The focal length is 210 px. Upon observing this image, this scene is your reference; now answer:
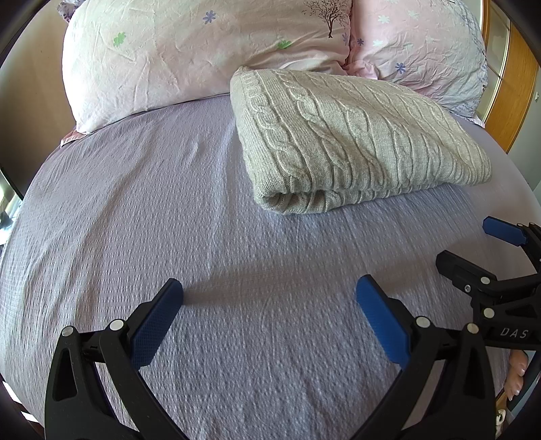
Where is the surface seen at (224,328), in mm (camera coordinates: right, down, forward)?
(-26, 63, 108)

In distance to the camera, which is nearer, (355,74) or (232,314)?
(232,314)

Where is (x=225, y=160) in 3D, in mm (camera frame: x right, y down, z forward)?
(-42, -56, 188)

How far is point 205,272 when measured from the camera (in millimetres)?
128

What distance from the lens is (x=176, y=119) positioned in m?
0.239

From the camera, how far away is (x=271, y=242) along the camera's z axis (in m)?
0.140

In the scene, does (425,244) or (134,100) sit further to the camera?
(134,100)

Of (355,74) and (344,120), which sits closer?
(344,120)

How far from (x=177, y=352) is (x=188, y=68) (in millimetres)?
333

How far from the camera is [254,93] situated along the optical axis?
0.150 meters

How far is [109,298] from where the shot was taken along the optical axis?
113 millimetres

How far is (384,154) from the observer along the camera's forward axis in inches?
5.12

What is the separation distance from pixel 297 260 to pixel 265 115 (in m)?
0.104

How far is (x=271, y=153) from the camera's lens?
0.126 m

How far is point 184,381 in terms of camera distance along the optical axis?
0.284ft

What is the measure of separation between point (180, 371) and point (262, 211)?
0.409 feet

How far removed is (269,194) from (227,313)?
0.252 feet

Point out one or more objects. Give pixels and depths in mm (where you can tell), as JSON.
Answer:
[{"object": "lilac bed sheet", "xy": [169, 220], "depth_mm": 152}, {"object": "beige cable-knit sweater", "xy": [355, 135]}]
